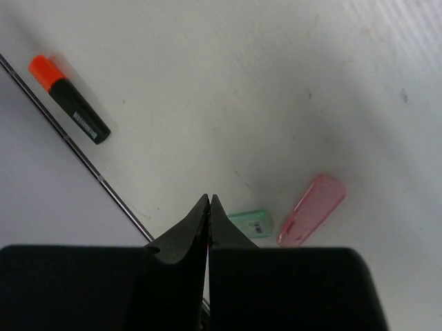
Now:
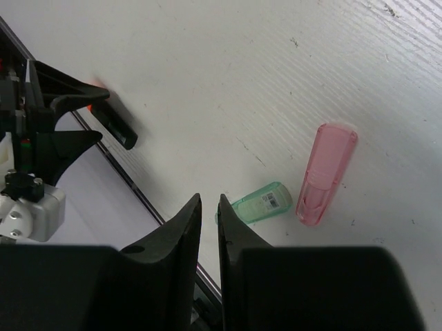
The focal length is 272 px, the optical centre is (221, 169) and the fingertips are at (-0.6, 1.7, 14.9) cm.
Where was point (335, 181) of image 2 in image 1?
[317, 224]
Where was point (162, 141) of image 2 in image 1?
[143, 145]
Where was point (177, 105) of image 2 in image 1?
[166, 115]
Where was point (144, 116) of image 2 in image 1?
[122, 113]
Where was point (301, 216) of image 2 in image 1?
[281, 243]
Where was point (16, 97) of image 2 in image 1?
out of view
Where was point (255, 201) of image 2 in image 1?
[241, 223]
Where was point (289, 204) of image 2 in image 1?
[271, 229]
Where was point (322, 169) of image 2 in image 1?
[308, 214]
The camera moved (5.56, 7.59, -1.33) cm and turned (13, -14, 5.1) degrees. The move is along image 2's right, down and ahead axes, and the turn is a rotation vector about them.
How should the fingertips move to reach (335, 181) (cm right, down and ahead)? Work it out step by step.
Same point in image 1: (317, 224)
Lens distortion: small
Without the rotation = (317, 224) rotated by (-13, 14, -5.1) degrees = (422, 291)
Parallax in y = 291 - 181 = 110 px
Pixels from centre = 291 - 169 = 122 px
Depth = (focal length · move down - pixels from centre · move ahead) / parallax = (272 · 7.59 - 122 · (-1.33)) / 110 = (2064.48 - (-162.26)) / 110 = 2226.74 / 110 = 20.2 cm
Right of the camera = (x - centre x) · depth / focal length = (335 - 221) · 20.2 / 272 = 8.5 cm
Down from the camera = (y - centre y) · depth / focal length = (181 - 169) · 20.2 / 272 = 0.9 cm
From the fingertips = (right, down, depth) - fingertips = (8.5, 0.9, 20.2) - (-0.6, 1.7, 14.9) = (9.1, -0.8, 5.3) cm
Between the fingers? no
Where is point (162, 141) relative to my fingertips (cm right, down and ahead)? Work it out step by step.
Same point in image 1: (143, 145)
Lens distortion: small
Without the rotation = (143, 145) rotated by (-13, 14, -5.1) degrees = (212, 211)
Parallax in y = 211 - 141 = 70 px
Pixels from centre = 211 - 169 = 42 px
Depth = (focal length · move down - pixels from centre · move ahead) / parallax = (272 · 7.59 - 42 · (-1.33)) / 70 = (2064.48 - (-55.86)) / 70 = 2120.34 / 70 = 30.3 cm
Right of the camera = (x - centre x) · depth / focal length = (162 - 221) · 30.3 / 272 = -6.6 cm
Down from the camera = (y - centre y) · depth / focal length = (141 - 169) · 30.3 / 272 = -3.1 cm
From the fingertips = (right, down, depth) - fingertips = (-6.6, -3.1, 30.3) - (-0.6, 1.7, 14.9) = (-6.0, -4.8, 15.4) cm
Between the fingers? no
